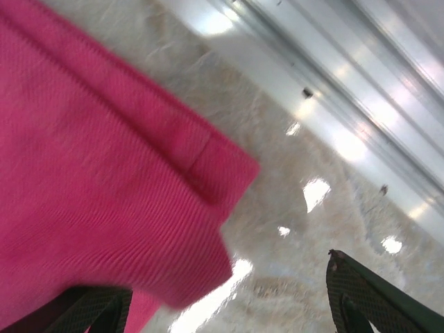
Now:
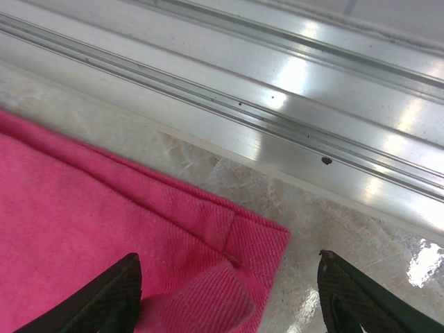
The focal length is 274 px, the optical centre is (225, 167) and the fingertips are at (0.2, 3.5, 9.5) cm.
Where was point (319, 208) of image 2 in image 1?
[296, 136]
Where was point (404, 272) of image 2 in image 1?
[343, 210]
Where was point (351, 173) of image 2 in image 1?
[327, 115]
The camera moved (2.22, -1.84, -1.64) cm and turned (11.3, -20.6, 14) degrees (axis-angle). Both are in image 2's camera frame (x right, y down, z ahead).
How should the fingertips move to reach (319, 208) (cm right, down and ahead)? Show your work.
Same point in image 1: (296, 136)
Lens distortion: small
Without the rotation = (296, 136) rotated by (-11.3, 20.6, -14) degrees = (410, 157)
Parallax in x = 410 - 319 = 91 px
Pixels from centre = 410 - 225 = 185 px
Depth = (focal length × move right - pixels from centre × move ahead) / parallax = (274 × 2.22 - 185 × (-1.64)) / 91 = (608.28 - (-303.4)) / 91 = 911.68 / 91 = 10.0 cm
Right of the camera = (x - centre x) × depth / focal length = (319 - 225) × 10.0 / 274 = 3.4 cm
Down from the camera = (y - centre y) × depth / focal length = (208 - 167) × 10.0 / 274 = 1.5 cm
Offset = (right, down, depth) - fingertips = (3.4, 1.5, 10.0) - (0.2, 3.5, 9.5) = (3.2, -2.0, 0.5) cm
Between the fingers? maybe
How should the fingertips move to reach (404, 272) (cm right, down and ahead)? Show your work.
Same point in image 1: (343, 210)
Lens distortion: small
Without the rotation = (343, 210) rotated by (-11.3, 20.6, -14) degrees = (517, 233)
Parallax in x = 517 - 404 = 113 px
Pixels from centre = 517 - 225 = 292 px
Depth = (focal length × move right - pixels from centre × move ahead) / parallax = (274 × 2.22 - 292 × (-1.64)) / 113 = (608.28 - (-478.88)) / 113 = 1087.16 / 113 = 9.6 cm
Right of the camera = (x - centre x) × depth / focal length = (404 - 225) × 9.6 / 274 = 6.3 cm
Down from the camera = (y - centre y) × depth / focal length = (272 - 167) × 9.6 / 274 = 3.7 cm
Offset = (right, down, depth) - fingertips = (6.3, 3.7, 9.6) - (0.2, 3.5, 9.5) = (6.1, 0.2, 0.1) cm
Between the fingers? no
